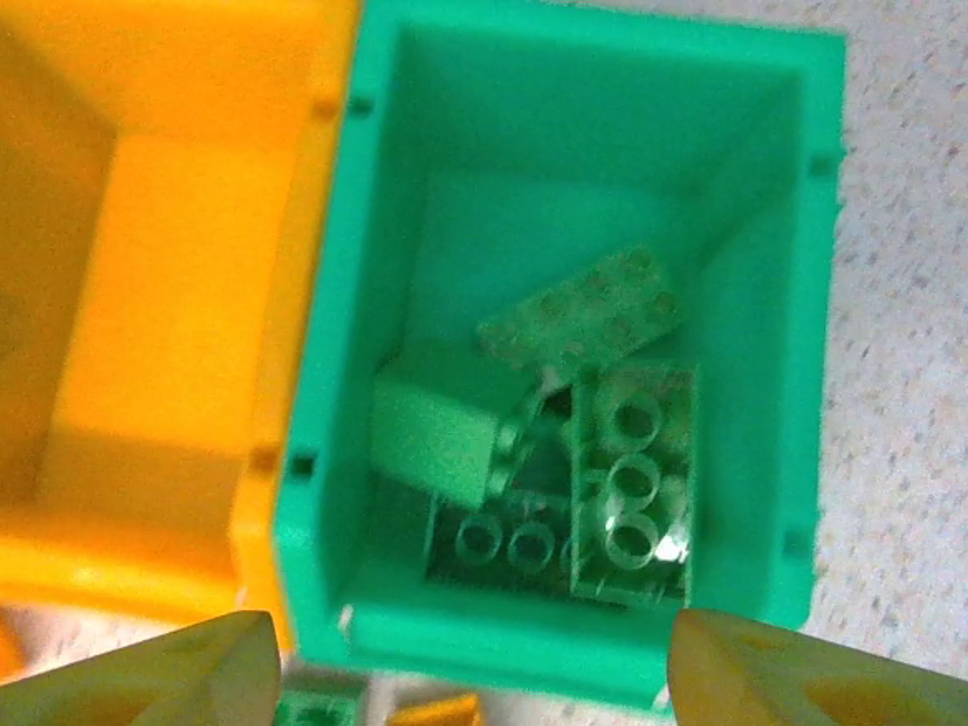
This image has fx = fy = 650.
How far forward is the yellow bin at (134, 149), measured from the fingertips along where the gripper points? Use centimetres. approximately 19.0 cm
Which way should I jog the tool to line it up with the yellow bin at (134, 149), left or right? left
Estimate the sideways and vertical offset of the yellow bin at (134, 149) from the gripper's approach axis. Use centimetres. left 12.5 cm, then up 5.1 cm
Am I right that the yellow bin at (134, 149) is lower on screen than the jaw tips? no
